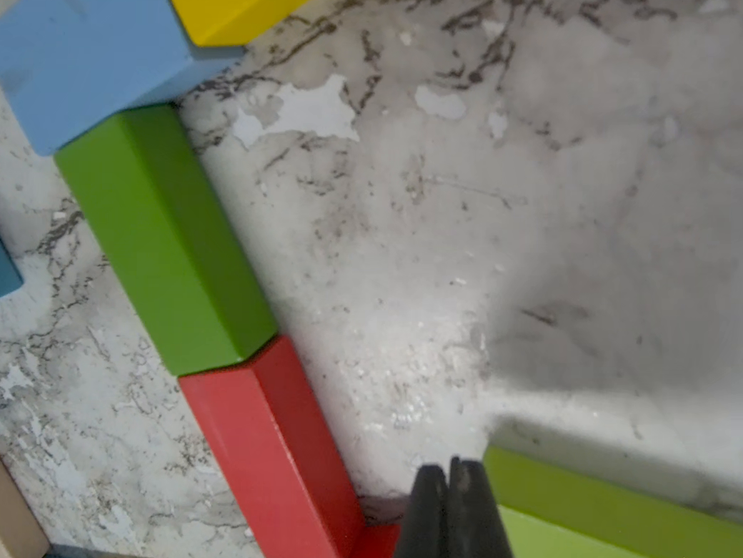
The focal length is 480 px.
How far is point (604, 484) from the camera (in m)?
0.108
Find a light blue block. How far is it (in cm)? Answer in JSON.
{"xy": [88, 49], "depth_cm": 10.2}
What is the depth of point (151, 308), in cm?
12.3
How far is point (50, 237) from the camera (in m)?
0.153
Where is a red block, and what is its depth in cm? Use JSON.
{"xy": [255, 404], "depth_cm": 12.0}
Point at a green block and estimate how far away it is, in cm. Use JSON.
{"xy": [131, 168], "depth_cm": 10.9}
